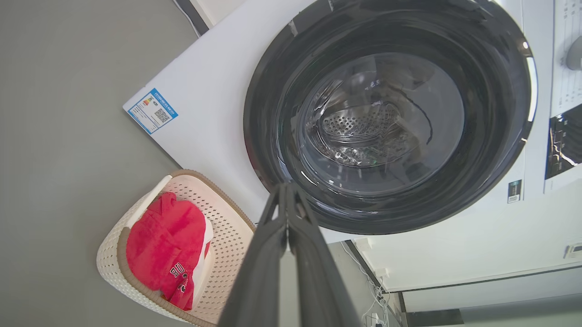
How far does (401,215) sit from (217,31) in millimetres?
510

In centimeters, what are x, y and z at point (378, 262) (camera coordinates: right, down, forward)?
(61.0, 71.9, 147.8)

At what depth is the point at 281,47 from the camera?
329mm

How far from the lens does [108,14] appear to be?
56.4 centimetres

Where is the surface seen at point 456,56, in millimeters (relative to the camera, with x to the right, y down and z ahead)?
(237, -142, 302)

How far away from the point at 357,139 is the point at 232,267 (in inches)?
16.47

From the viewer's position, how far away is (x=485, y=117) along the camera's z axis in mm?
338

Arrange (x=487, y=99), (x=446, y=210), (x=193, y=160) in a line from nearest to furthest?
(x=487, y=99) < (x=446, y=210) < (x=193, y=160)

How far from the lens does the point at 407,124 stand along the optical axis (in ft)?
1.38

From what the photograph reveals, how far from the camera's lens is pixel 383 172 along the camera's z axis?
0.50m

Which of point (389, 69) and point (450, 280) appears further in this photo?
point (450, 280)

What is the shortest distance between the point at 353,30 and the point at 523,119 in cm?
29.3

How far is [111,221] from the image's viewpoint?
0.42m

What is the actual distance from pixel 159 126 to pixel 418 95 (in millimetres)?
536

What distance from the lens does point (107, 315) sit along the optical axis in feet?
1.19

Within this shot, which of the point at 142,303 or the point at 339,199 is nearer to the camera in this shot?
the point at 142,303

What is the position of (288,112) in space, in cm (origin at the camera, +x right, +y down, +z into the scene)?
(-0.2, -8.1, 40.7)

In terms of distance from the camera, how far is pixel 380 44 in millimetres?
324

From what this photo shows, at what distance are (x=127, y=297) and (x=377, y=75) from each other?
1.983ft

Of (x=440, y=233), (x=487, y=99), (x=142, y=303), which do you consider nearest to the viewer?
(x=487, y=99)

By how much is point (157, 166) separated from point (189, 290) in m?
0.29

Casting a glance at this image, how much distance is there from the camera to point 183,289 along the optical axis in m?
0.42

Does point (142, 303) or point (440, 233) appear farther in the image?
point (440, 233)
